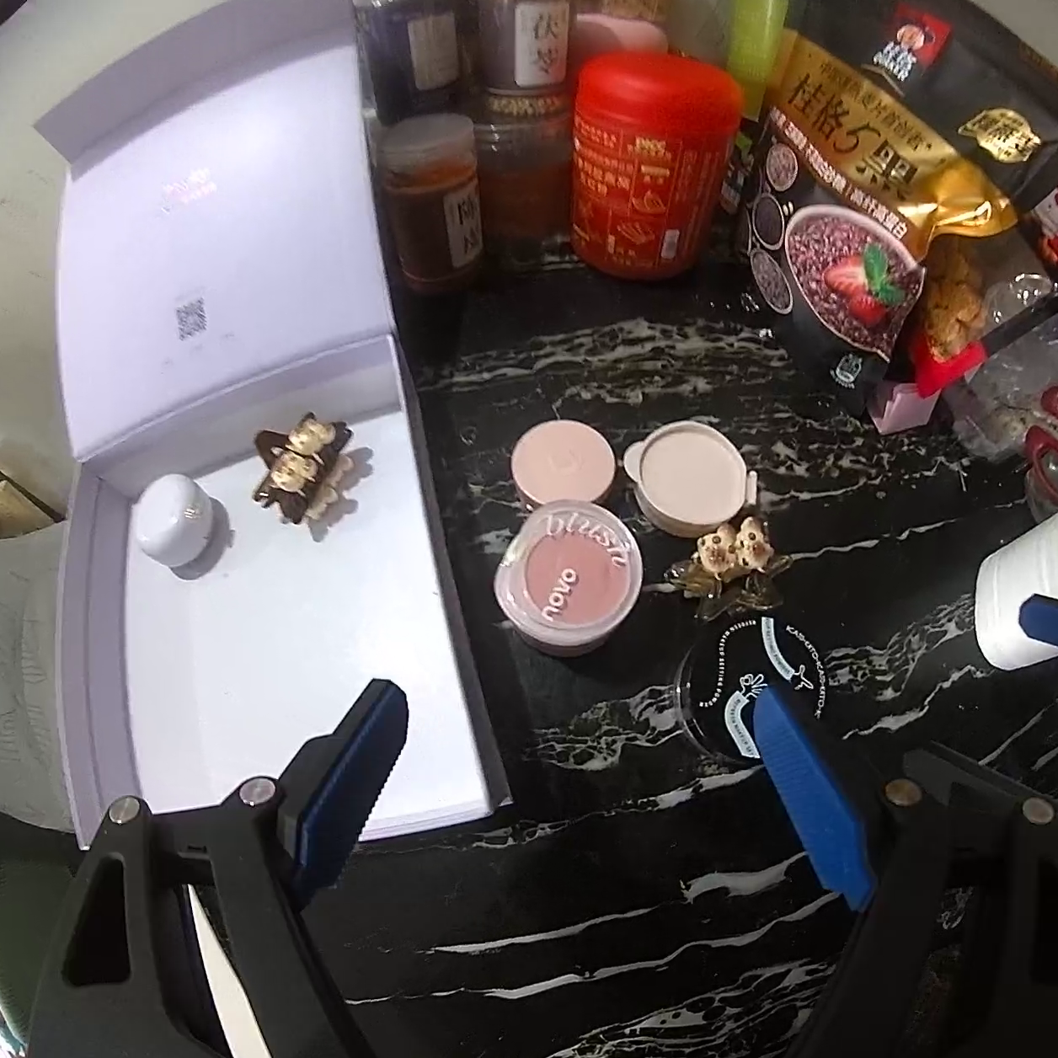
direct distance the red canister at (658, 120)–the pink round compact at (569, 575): 24.9 cm
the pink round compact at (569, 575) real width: 5.1 cm
